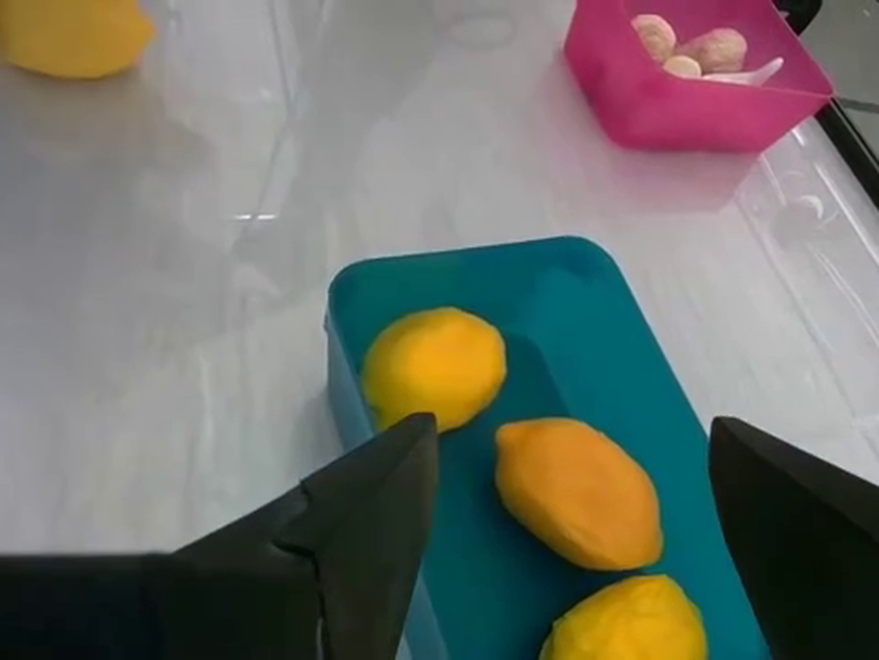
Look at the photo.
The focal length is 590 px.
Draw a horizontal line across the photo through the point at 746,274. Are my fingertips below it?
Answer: yes
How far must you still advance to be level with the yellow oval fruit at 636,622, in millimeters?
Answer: 63 mm
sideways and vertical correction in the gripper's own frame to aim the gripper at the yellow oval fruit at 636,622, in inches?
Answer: 1.1 in right / 4.4 in down
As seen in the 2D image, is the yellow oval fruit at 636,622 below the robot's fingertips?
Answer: yes
